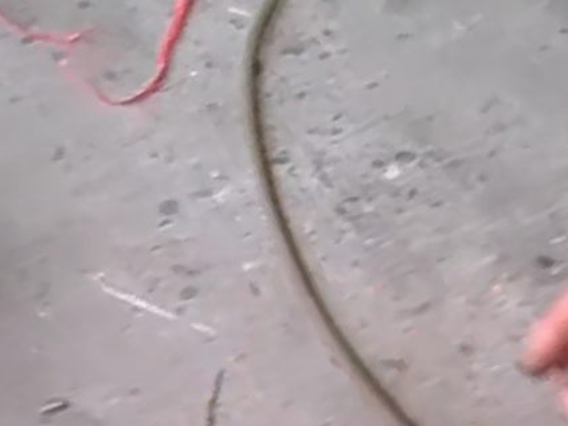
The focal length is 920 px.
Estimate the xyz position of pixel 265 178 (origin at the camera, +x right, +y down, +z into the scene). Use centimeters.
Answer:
(-1.2, -2.3, 59.2)

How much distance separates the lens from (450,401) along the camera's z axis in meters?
0.528

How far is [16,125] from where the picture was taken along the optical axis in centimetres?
60.5

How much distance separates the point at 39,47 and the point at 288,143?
0.624 feet

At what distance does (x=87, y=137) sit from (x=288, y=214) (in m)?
0.144

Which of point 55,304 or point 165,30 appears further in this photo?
point 165,30

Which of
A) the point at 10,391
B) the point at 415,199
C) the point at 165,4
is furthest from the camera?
the point at 165,4

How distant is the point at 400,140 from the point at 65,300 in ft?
0.794

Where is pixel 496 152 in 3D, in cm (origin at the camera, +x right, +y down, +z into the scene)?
(13.8, -4.0, 61.3)

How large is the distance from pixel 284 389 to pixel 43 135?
233 millimetres

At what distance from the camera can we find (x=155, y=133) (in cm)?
60.9

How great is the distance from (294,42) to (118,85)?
0.422 feet

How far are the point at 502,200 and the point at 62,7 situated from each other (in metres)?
0.339

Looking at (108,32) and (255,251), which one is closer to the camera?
(255,251)

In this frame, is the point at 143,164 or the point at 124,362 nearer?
the point at 124,362

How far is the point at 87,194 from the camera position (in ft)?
1.916

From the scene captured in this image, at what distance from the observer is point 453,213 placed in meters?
0.589

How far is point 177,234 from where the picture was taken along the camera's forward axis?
573 mm

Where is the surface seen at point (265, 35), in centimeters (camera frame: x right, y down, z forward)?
(-1.4, -12.7, 65.6)

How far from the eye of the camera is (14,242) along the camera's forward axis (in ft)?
1.847

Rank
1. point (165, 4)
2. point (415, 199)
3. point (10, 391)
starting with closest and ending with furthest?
point (10, 391) < point (415, 199) < point (165, 4)

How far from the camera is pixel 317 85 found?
635 mm

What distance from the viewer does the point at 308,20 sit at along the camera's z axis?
2.171 ft
